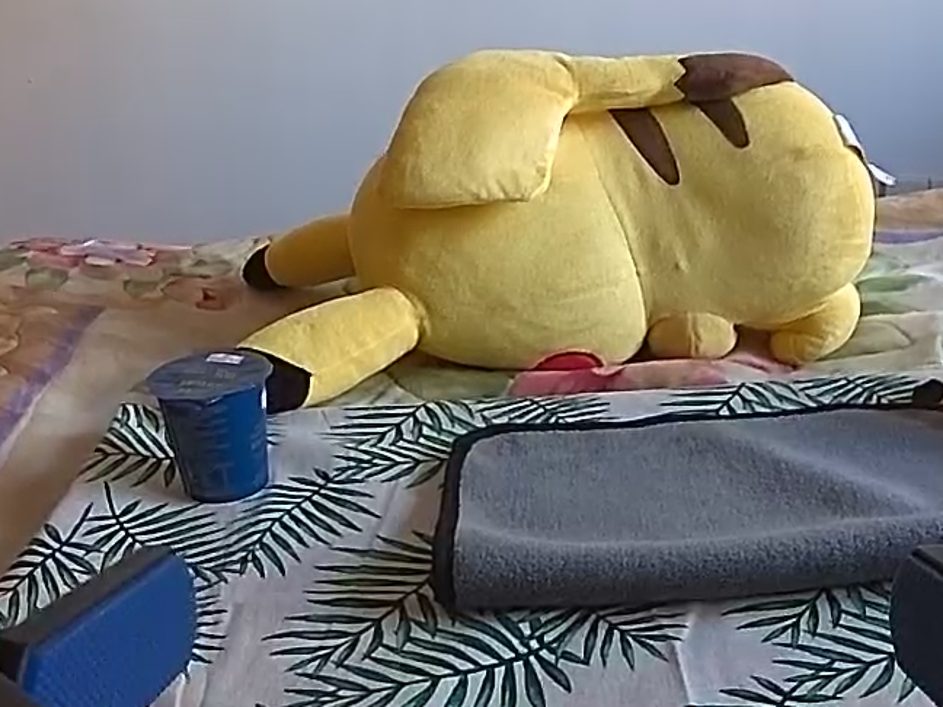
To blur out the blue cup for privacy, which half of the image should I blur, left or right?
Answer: left
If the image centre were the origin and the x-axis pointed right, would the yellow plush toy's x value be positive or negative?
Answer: positive
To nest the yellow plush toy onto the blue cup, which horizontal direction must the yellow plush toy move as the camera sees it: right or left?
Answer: left
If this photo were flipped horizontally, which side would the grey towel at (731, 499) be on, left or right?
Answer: left
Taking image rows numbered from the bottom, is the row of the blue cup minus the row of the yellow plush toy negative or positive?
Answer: negative
